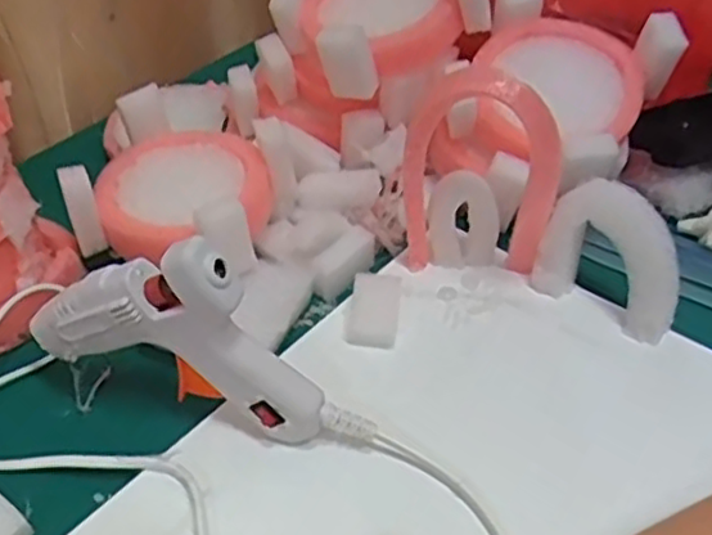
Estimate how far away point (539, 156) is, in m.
0.414
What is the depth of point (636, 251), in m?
0.414
